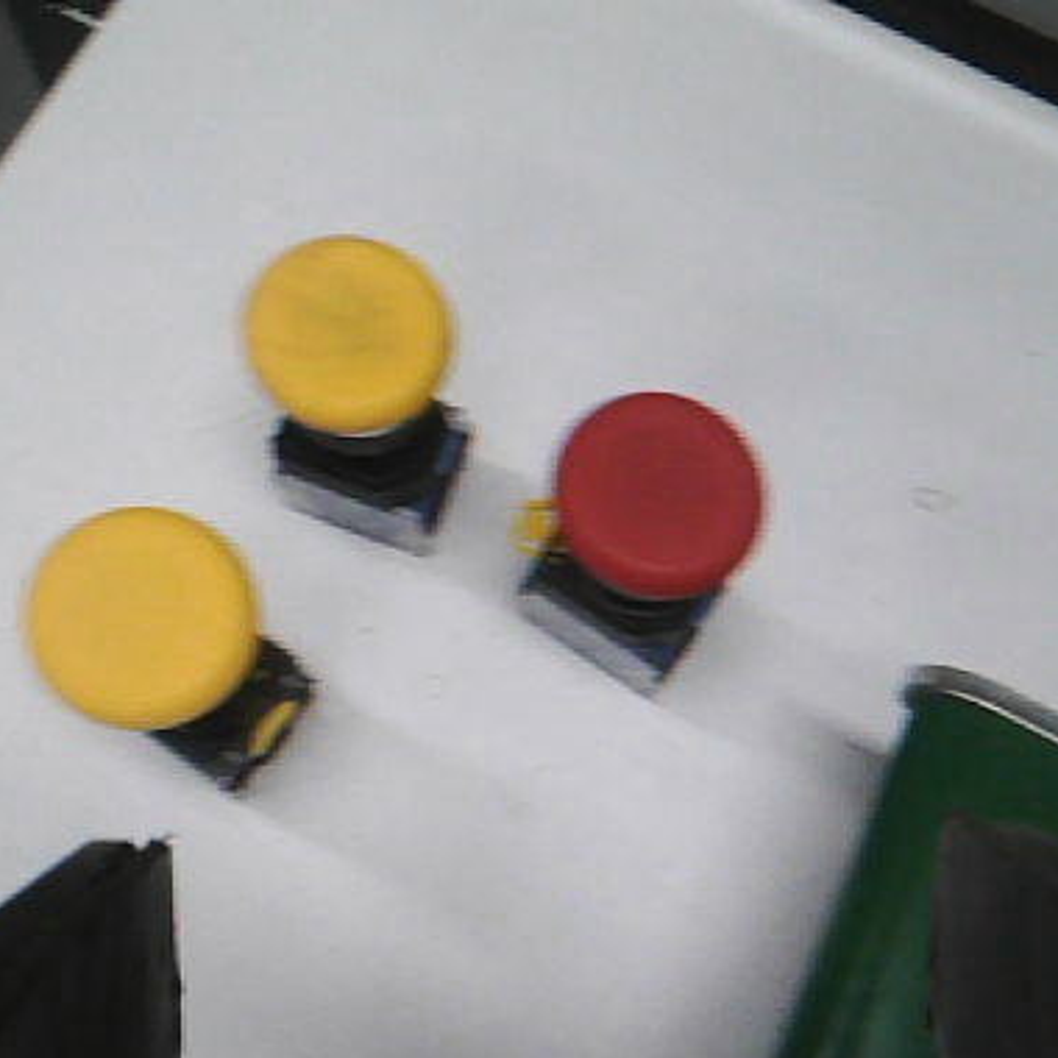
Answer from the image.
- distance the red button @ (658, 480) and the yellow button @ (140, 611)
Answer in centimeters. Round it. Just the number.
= 9
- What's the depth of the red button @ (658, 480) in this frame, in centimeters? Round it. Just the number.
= 24
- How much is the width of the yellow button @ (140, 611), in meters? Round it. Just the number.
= 0.04
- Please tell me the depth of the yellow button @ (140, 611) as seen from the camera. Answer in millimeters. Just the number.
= 227
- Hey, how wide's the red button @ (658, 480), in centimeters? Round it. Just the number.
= 4
